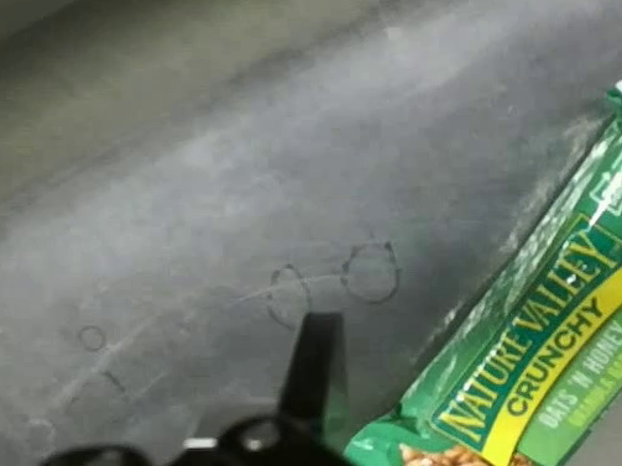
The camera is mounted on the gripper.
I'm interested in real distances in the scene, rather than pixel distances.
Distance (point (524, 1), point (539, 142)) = 34 millimetres.
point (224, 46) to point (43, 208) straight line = 63 millimetres.
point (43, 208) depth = 238 millimetres.
